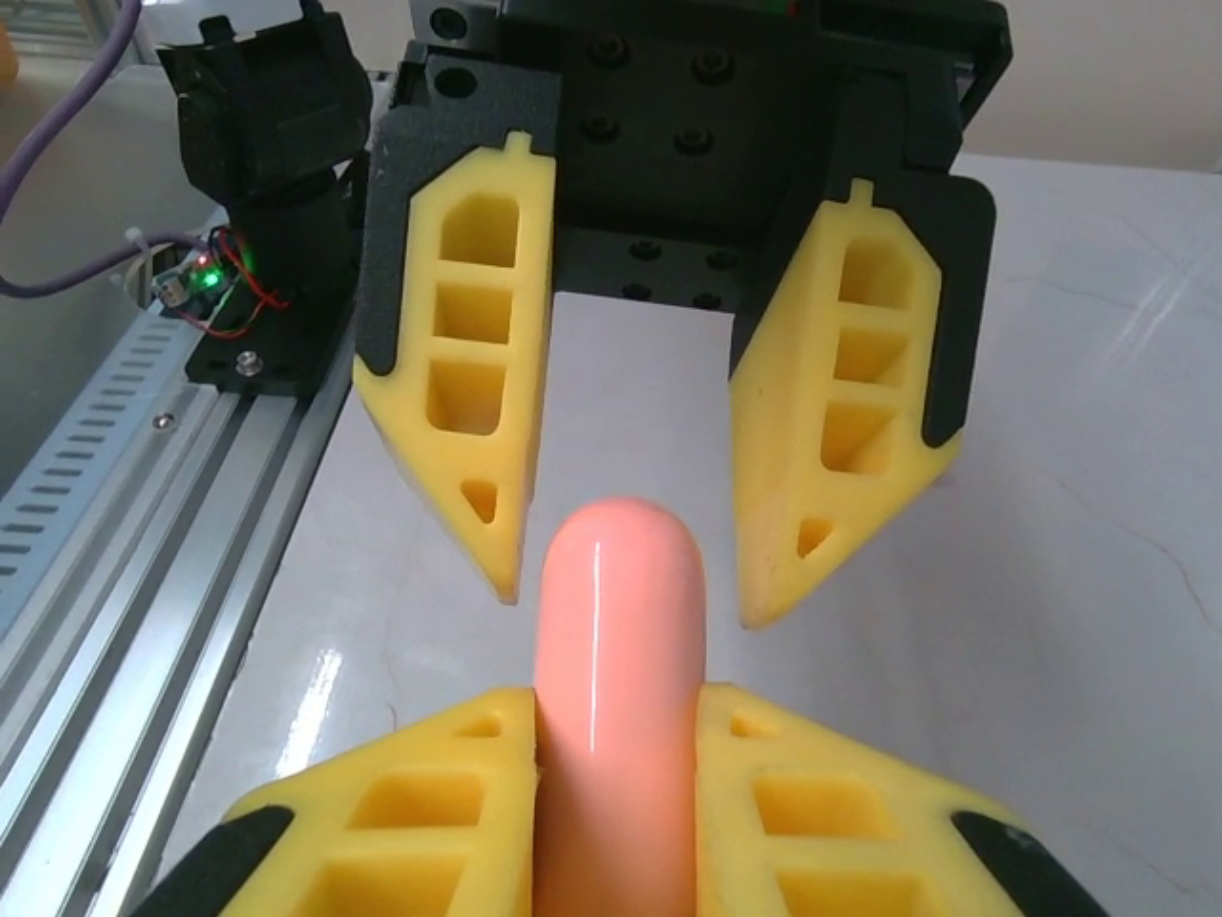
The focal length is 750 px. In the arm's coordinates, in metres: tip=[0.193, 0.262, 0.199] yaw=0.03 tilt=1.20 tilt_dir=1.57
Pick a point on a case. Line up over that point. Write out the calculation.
Case: at (613, 629)
Where the gripper would land: (617, 727)
Gap right in the image ≈ -0.002 m
Gap up in the image ≈ 0.005 m
Image right, in the arm's axes = (cos(yaw), sin(yaw)) = (cos(0.03), sin(0.03)) = (1.000, 0.030)
Image up, in the arm's axes = (-sin(yaw), cos(yaw)) = (-0.030, 1.000)
Move = gap right * image right + gap up * image up = -0.002 * (1.000, 0.030) + 0.005 * (-0.030, 1.000) = (-0.002, 0.005) m
New position = tip + move = (0.193, 0.262) + (-0.002, 0.005) = (0.191, 0.267) m
Length of the move = sqrt((-0.002)^2 + 0.005^2) = 0.005 m
Lined up already (within 0.02 m)? 0.005 < 0.02, so yes
